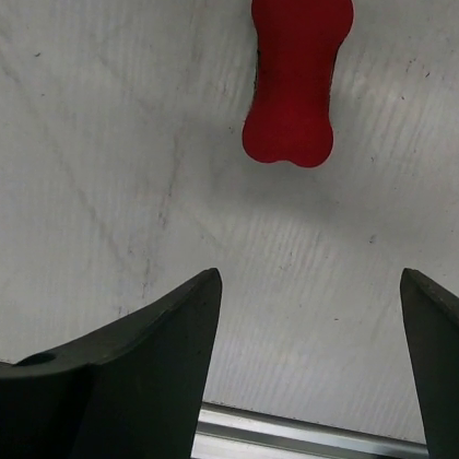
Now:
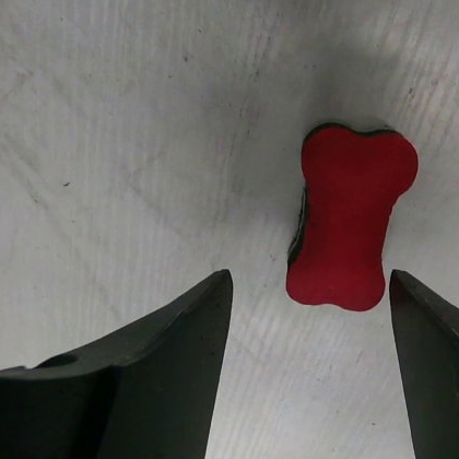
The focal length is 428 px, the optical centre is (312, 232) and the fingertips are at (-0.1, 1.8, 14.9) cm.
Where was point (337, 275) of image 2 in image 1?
[289, 129]
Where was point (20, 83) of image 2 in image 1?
out of view
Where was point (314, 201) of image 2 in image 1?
[263, 48]
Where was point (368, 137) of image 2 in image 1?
out of view
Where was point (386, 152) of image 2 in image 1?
[326, 0]
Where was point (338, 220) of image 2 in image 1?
[286, 66]
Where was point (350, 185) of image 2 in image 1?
[295, 29]
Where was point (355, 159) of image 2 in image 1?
[298, 4]
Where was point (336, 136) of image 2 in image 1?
out of view
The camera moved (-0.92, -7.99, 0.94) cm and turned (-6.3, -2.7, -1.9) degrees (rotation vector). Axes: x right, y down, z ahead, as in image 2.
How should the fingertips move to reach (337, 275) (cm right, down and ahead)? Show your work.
Match in image 1: (289, 129)
Lens distortion: small
Without the rotation = (289, 129) rotated by (6.3, 2.7, 1.9) degrees = (313, 77)
Disparity in y = 77 − 275 = -198 px
Pixels from centre = 77 − 232 = -155 px
Depth = (focal length × move down − pixels from centre × move ahead) ÷ disparity = (428 × (-7.99) − (-155) × 0.94) ÷ (-198) = (-3419.72 − (-145.7)) ÷ (-198) = -3274.02 ÷ (-198) = 16.5 cm
Right of the camera = (x − centre x) × depth ÷ focal length = (337 − 312) × 16.5 ÷ 428 = 1.0 cm
Down from the camera = (y − centre y) × depth ÷ focal length = (275 − 232) × 16.5 ÷ 428 = 1.7 cm
From the fingertips = (right, down, depth) − fingertips = (1.0, 1.7, 16.5) − (-0.1, 1.8, 14.9) = (1.1, -0.1, 1.6) cm
Between the fingers? maybe
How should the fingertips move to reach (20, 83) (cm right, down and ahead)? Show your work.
Match in image 1: out of view, so can't triangulate
Depth by eye ≈ 15.0 cm
Right of the camera ≈ -10.4 cm
Down from the camera ≈ -5.3 cm
From the fingertips = (right, down, depth) − fingertips = (-10.4, -5.3, 15.0) − (-0.1, 1.8, 14.9) = (-10.3, -7.1, 0.1) cm
Between the fingers? no
